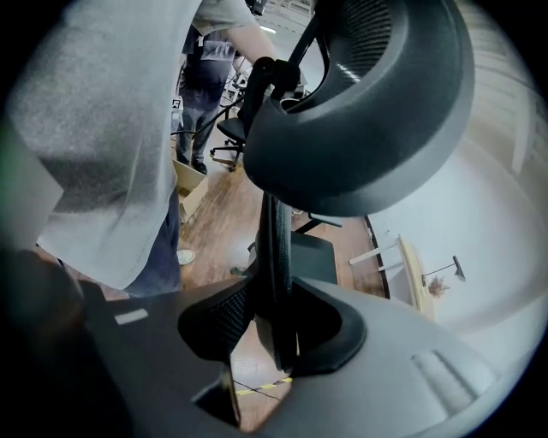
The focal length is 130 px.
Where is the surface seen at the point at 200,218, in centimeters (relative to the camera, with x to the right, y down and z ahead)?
(-61.9, 3.1, 98.3)

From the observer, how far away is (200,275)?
0.77 m

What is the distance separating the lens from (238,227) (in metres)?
1.09

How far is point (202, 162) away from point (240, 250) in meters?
0.97

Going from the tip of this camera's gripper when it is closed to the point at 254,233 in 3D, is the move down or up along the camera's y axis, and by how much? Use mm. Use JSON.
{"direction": "down", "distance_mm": 118}

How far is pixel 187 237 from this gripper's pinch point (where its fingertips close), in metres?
1.01

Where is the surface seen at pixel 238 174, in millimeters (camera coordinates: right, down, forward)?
(-435, -479, 1445)

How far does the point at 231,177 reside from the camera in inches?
53.91

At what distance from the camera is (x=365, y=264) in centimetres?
165.2

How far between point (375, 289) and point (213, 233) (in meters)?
2.26

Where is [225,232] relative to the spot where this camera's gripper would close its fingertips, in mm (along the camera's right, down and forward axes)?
(-406, 92, 916)

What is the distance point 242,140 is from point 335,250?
164.0cm

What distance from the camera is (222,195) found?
47.16 inches

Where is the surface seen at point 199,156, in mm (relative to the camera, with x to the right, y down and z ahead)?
(-763, -585, 1131)

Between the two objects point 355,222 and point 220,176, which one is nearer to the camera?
point 220,176

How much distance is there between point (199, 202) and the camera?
1007mm

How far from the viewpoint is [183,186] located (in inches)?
40.54

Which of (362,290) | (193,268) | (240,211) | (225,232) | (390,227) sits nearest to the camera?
(193,268)

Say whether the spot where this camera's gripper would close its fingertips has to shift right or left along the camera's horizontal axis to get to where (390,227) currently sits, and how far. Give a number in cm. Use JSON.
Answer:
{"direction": "right", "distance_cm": 207.6}

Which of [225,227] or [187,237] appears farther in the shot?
[225,227]

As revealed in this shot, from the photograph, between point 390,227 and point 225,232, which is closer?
point 225,232

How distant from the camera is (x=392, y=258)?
162.5 cm

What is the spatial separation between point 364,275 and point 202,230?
2.06 m

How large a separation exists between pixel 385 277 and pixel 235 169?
2780 mm

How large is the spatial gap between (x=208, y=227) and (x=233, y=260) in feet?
1.11

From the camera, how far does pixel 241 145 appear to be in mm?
1454

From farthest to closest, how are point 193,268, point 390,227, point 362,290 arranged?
point 390,227, point 362,290, point 193,268
